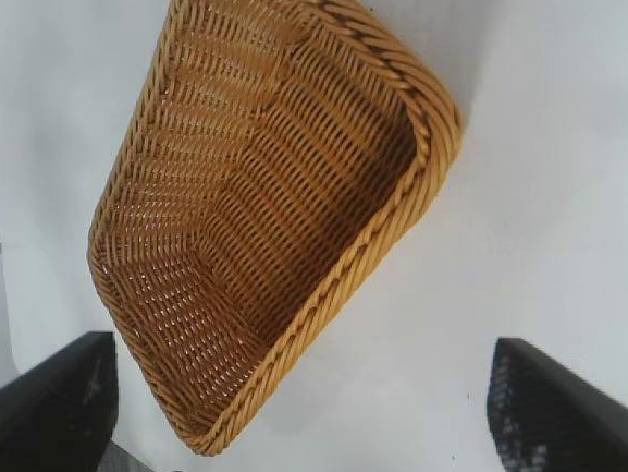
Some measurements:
What's the range from the camera to the surface at 68,242? I need it in inches. Reply in plain English. Answer: 21.7 inches from the camera.
How far away from the viewer does the surface at 550,40 sit? I need it in inches. Reply in plain English. Answer: Roughly 10.3 inches from the viewpoint.
please estimate depth for the surface at 284,48
I need it in inches. Reply in plain English. Answer: Estimated at 13.7 inches.
Are the camera and the surface at 328,386 separated by more than 7 inches? Answer: Yes.
Using depth, how far is the surface at 250,439 from the surface at 328,386? I need it in inches. Reply in plain English. Answer: Just about 3.7 inches.
